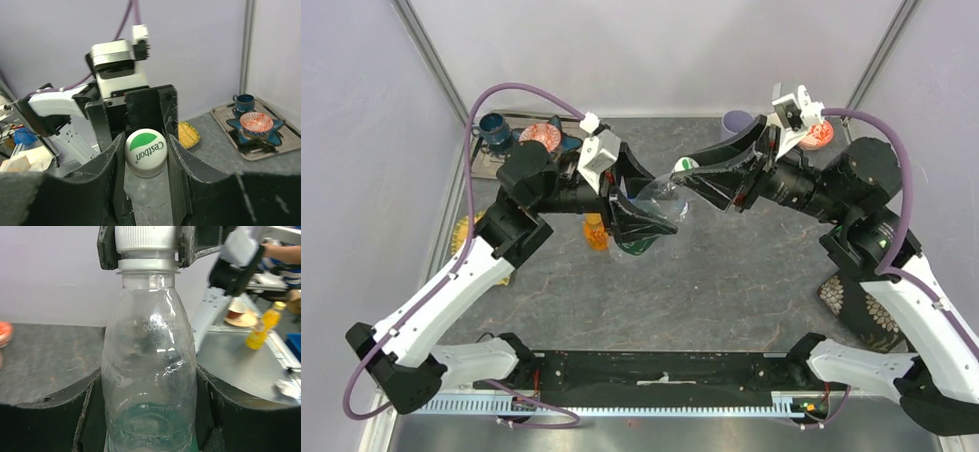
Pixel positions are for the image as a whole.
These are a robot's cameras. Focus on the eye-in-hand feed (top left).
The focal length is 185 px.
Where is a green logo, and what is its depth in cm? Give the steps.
Location: (142, 139)
Edges: (130, 144), (154, 134)
Apparent span = √((154 - 130)² + (144 - 134)²) = 26 px
Physical span ≈ 1.9 cm
Distance = focal length · physical span / apparent span = 185 · 1.9 / 26 = 13.5 cm
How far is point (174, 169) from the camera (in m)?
0.099
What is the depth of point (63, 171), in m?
0.831
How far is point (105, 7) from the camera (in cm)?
63.5
